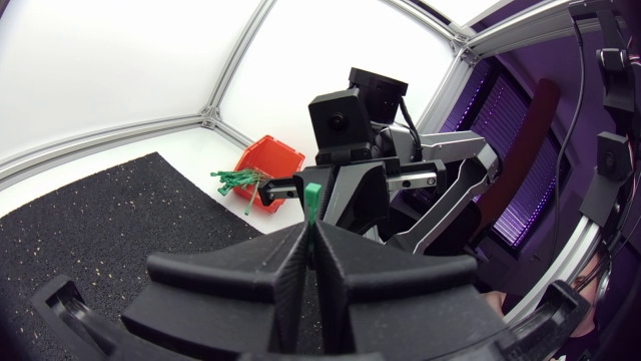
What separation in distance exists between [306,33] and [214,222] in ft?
2.19

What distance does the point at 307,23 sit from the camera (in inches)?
27.47

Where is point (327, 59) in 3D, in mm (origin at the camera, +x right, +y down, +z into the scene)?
(54, -357, 723)

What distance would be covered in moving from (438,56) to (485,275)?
7.188 ft

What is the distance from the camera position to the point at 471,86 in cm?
210.5

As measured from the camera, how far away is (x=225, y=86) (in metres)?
0.80

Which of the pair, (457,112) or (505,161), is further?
(457,112)

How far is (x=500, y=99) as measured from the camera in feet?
6.40

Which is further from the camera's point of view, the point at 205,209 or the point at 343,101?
the point at 205,209

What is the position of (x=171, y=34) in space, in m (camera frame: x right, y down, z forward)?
(-0.370, -0.343, 0.448)

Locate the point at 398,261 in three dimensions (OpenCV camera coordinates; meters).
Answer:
(0.020, 0.023, 0.047)

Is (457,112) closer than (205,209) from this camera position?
No

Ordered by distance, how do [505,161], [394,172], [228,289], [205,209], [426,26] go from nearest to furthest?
[228,289]
[394,172]
[205,209]
[426,26]
[505,161]

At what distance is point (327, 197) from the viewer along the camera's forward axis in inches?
5.93

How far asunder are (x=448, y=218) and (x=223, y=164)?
0.61m

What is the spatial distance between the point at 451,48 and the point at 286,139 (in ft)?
2.31

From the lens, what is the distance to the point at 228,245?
15.53 inches

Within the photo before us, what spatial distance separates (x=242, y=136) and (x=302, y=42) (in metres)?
0.41

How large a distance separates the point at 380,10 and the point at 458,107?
216.9 cm

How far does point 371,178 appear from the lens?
0.16m

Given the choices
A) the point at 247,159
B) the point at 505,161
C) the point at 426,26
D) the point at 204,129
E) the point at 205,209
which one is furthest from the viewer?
the point at 505,161

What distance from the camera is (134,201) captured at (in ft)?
1.08

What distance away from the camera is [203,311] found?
0.03m
